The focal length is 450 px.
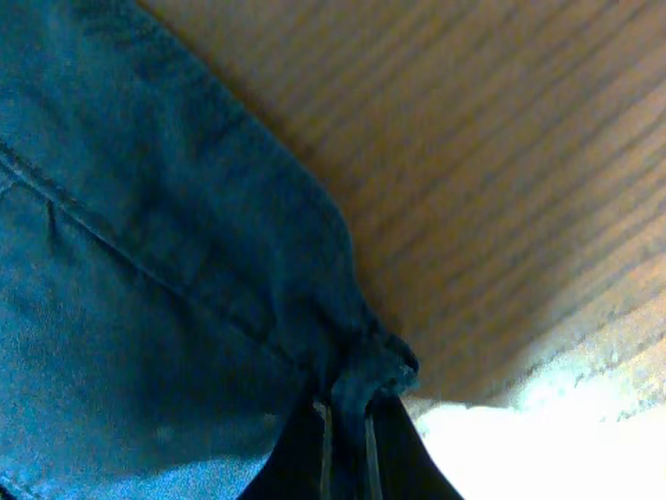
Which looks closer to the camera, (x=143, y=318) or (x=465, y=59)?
(x=465, y=59)

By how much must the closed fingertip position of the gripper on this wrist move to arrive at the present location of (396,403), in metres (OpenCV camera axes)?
(0.008, -0.006, -0.013)

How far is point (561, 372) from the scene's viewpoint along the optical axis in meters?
0.091

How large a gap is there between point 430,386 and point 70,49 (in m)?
0.103

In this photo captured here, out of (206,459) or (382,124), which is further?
(206,459)

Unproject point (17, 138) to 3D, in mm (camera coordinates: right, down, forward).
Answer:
(-69, -24, 100)

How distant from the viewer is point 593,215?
0.084m

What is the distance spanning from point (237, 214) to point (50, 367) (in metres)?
0.062

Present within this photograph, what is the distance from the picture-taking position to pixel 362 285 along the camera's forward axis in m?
0.093

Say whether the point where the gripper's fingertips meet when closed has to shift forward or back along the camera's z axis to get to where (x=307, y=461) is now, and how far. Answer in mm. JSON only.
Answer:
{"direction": "back", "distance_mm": 30}

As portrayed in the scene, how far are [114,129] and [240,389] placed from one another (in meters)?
0.062

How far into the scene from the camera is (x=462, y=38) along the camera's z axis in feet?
0.267

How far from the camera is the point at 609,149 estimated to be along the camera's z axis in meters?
0.081

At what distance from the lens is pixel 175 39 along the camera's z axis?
0.090m

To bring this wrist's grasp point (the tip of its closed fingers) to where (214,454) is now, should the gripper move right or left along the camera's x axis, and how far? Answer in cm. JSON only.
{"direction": "left", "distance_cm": 3.1}

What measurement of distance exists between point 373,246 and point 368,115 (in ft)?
0.084

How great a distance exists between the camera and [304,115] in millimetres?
89

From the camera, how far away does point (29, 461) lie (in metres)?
0.117

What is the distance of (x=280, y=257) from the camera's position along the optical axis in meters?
0.094

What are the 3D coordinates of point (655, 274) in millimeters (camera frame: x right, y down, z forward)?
(62, 5, 84)

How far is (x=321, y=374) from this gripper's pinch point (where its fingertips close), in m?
0.010

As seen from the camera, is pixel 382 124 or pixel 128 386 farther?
pixel 128 386

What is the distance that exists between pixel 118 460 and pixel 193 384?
0.102 feet

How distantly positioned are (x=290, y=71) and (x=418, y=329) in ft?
0.189

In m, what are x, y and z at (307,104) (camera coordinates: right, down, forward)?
(-0.005, -0.028, 0.088)
